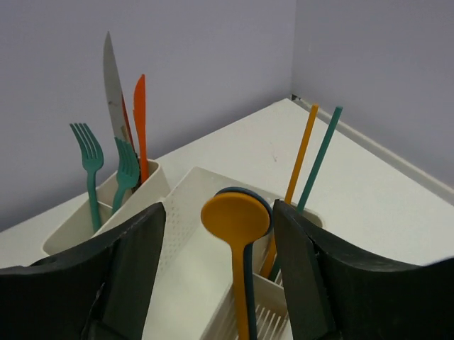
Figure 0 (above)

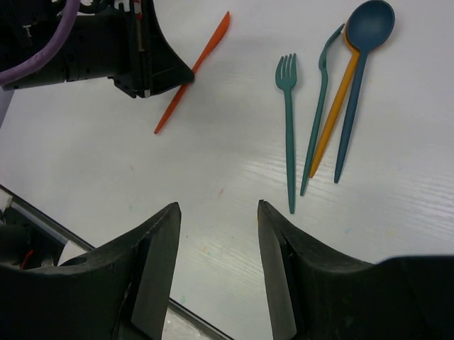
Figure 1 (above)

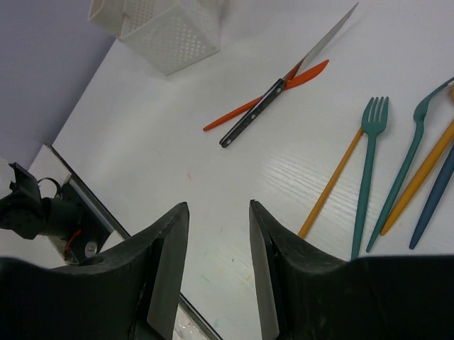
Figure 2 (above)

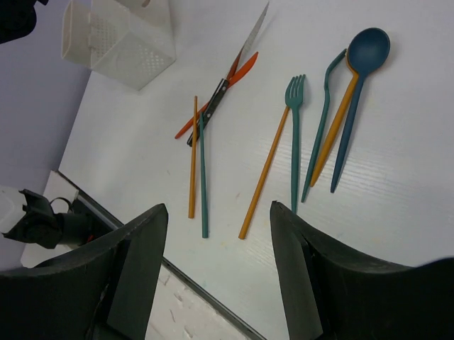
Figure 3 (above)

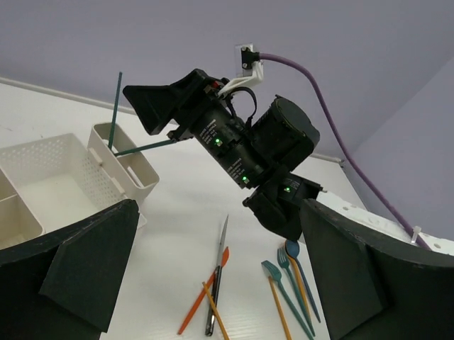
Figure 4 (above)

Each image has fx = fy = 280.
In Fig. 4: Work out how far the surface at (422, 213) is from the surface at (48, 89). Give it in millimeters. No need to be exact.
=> Roughly 1046 millimetres.
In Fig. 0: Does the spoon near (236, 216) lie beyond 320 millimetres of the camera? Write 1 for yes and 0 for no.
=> 0
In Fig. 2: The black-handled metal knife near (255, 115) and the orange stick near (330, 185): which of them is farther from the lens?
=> The black-handled metal knife.
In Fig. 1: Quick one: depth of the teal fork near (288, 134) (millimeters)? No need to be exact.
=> Roughly 293 millimetres.
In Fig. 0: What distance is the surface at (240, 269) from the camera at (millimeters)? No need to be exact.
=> Roughly 184 millimetres.
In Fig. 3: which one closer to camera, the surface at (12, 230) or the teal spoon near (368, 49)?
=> The teal spoon near (368, 49).
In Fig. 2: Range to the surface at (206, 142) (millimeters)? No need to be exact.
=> Roughly 400 millimetres.
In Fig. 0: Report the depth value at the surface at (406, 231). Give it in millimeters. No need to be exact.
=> Roughly 348 millimetres.
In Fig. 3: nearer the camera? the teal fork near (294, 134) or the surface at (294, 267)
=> The surface at (294, 267).
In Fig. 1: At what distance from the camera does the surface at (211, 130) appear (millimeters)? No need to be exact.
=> Roughly 345 millimetres.
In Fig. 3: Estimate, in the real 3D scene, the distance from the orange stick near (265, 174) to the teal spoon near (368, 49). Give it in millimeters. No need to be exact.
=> Roughly 175 millimetres.
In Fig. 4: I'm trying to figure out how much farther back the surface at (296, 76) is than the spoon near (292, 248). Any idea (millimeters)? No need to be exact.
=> Roughly 125 millimetres.
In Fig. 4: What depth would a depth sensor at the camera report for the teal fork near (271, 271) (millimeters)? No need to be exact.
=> Roughly 549 millimetres.
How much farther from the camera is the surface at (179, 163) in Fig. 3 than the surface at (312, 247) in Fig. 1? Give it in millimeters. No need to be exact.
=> 376 millimetres.
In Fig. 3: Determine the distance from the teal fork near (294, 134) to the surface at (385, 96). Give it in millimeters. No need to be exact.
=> Roughly 101 millimetres.
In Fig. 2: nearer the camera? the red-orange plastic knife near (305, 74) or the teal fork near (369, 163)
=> The teal fork.
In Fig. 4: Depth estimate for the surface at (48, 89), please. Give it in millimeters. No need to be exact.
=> Roughly 618 millimetres.
